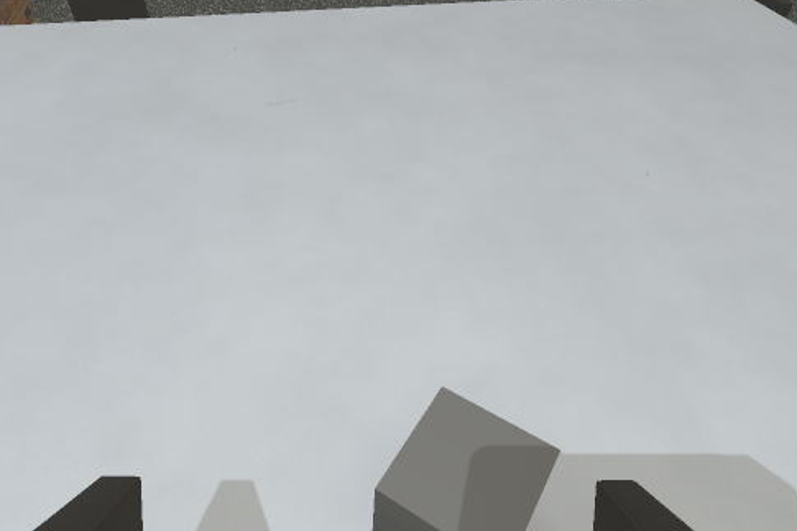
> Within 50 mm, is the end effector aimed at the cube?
yes
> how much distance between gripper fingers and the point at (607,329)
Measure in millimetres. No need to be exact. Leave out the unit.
121
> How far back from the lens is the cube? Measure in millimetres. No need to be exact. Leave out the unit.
123
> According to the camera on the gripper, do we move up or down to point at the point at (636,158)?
up
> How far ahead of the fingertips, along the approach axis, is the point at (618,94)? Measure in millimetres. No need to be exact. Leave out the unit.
217
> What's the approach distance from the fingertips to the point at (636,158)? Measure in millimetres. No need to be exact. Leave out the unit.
167
